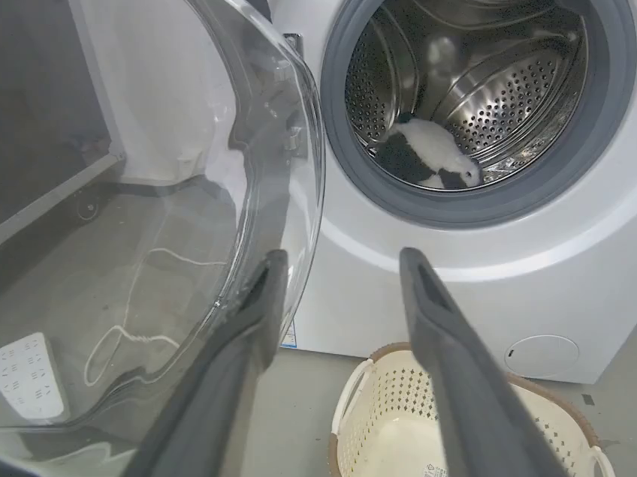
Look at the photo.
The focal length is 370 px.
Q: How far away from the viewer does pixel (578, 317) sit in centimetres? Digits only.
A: 51.3
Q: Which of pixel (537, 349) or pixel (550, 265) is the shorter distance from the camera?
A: pixel (550, 265)
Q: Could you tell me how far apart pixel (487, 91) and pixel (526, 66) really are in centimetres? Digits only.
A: 8.2
